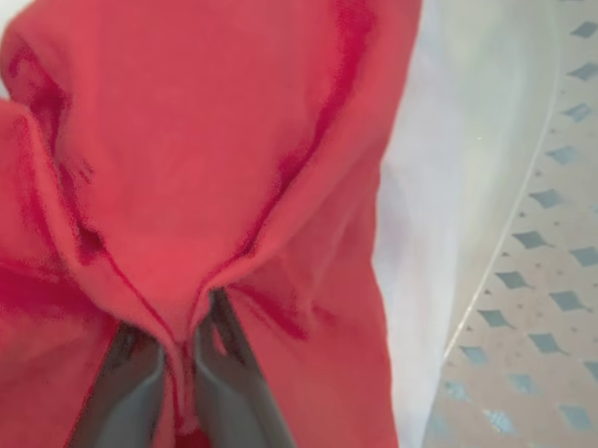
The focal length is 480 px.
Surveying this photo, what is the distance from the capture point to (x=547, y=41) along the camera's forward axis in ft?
0.49

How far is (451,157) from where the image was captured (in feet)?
0.54

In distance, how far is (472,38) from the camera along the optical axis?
0.535ft

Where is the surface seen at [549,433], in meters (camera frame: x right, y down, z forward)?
(0.059, 0.050, 0.124)

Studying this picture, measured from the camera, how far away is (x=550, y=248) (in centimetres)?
13.8

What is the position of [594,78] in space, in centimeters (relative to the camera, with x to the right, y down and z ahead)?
(7.2, -3.6, 13.7)

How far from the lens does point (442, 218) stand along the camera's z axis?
0.16 m

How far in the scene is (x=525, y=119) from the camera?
0.15 m

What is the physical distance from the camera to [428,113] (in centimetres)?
16.3

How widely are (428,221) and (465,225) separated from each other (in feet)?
0.04

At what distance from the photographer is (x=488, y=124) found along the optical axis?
0.530ft

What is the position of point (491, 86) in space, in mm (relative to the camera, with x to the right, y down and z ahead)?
(57, -41, 162)

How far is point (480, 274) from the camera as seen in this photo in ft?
0.50
